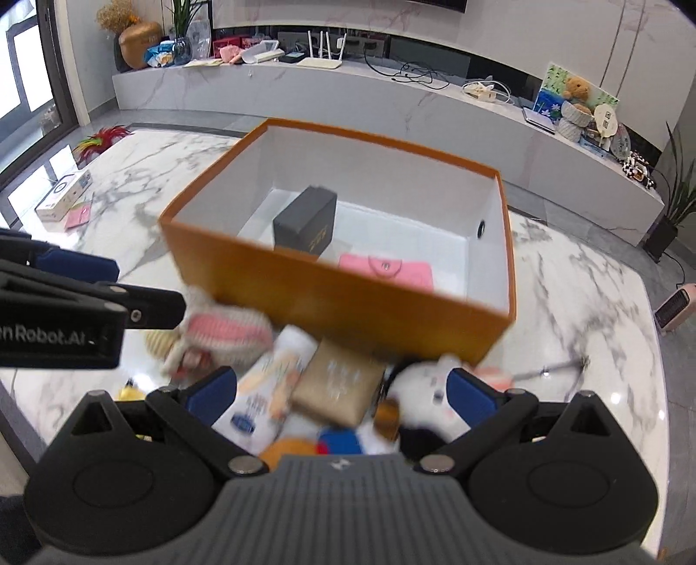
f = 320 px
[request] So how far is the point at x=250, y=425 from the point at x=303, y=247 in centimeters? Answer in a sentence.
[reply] It's about 15.6 centimeters.
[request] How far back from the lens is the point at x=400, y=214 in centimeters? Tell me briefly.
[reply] About 37.3 centimeters.
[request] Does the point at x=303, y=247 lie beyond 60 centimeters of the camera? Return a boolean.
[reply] False
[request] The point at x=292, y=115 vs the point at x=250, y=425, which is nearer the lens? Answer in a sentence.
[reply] The point at x=250, y=425 is nearer.
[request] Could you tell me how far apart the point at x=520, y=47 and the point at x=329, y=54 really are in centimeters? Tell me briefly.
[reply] roughly 79.8 centimeters
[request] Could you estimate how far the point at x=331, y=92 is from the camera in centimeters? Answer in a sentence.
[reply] The point at x=331, y=92 sits about 110.6 centimeters away.
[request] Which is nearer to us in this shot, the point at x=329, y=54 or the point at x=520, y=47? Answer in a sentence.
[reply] I'd say the point at x=520, y=47.
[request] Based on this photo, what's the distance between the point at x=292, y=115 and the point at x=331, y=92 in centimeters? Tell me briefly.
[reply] 21.6 centimeters
